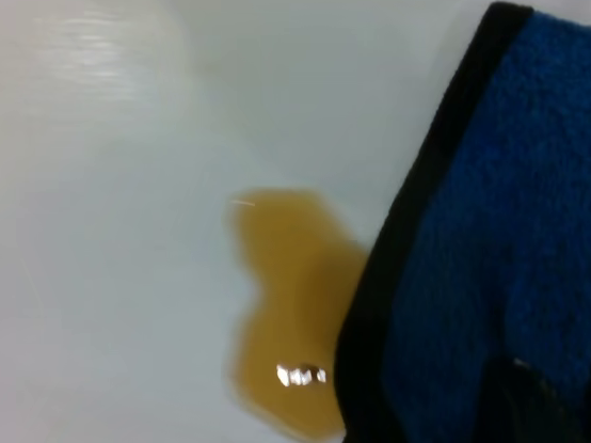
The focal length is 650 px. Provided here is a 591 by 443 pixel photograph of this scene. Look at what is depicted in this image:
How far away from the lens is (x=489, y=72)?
150 millimetres

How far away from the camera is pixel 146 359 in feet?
0.495

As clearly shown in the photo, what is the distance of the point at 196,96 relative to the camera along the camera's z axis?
15.9 centimetres

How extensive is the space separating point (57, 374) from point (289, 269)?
0.060 metres

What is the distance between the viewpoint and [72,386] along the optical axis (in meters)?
0.151

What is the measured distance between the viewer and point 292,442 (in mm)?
144

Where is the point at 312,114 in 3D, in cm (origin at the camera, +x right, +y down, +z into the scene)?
(0.4, -2.6, 15.6)

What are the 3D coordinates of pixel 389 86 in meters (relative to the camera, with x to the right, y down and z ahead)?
(0.022, -0.031, 0.152)

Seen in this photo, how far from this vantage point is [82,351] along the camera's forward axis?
0.498ft

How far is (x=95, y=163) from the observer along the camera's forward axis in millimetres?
158

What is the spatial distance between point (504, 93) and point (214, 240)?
0.243ft

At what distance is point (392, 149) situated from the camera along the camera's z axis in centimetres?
14.9

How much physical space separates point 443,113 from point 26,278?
0.346 ft

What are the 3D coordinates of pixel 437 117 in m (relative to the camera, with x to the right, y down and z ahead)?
(0.032, -0.024, 0.150)

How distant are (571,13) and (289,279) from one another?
0.091 metres

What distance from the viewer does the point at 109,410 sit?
150 mm

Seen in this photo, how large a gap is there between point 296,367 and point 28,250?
0.070 meters
